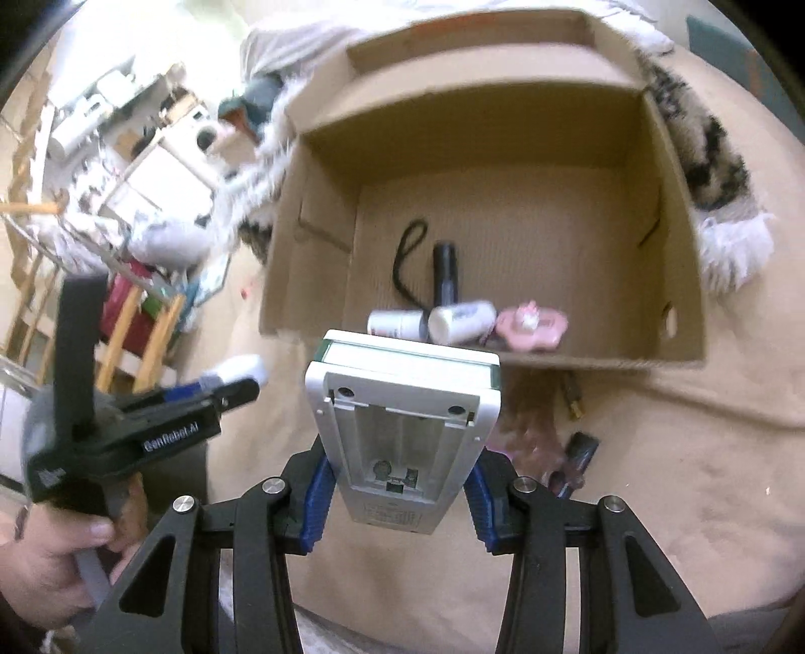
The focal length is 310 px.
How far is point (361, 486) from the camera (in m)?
0.105
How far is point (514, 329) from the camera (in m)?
0.211
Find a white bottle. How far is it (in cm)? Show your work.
Location: (457, 323)
Endpoints: (429, 328), (496, 317)
Size in pixels = √((496 − 429)² + (328 − 317)²) = 68 px
Actual size ≈ 4.9 cm
Distance from the camera = focal length × actual size / size in pixels = 310 × 4.9 / 68 = 22.3 cm
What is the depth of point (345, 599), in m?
0.193
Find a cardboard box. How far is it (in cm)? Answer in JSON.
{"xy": [518, 130], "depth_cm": 18.2}
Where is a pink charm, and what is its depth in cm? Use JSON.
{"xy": [527, 328], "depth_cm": 20.6}
